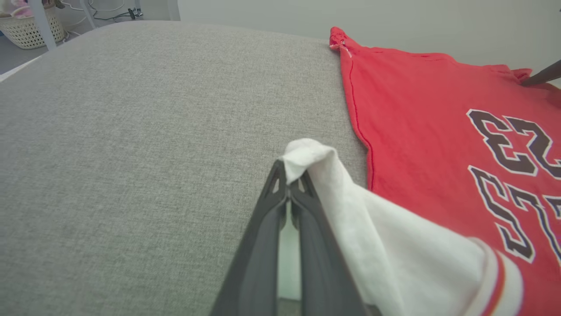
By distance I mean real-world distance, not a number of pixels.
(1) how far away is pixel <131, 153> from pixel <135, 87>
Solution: about 8.3 centimetres
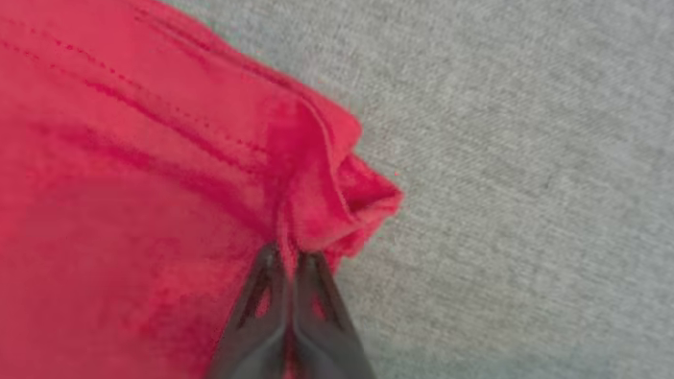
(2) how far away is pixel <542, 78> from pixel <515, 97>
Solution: about 0.9 centimetres
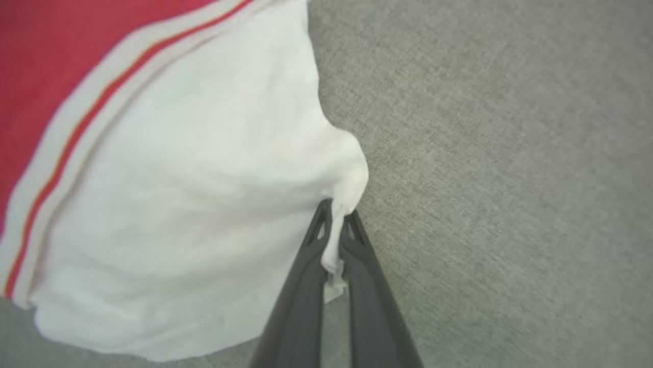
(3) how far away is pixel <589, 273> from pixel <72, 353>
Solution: about 23.8 centimetres
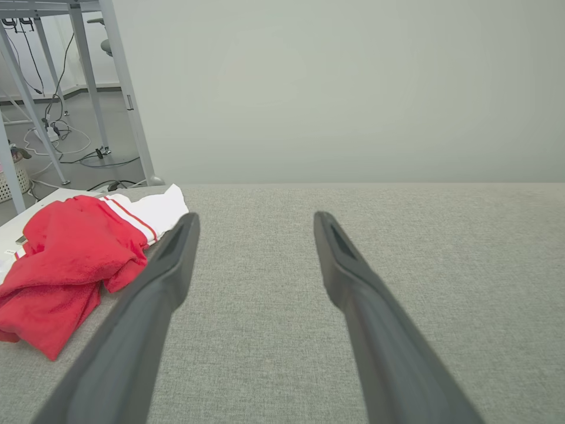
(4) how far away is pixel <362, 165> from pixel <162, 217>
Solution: about 50.5 centimetres
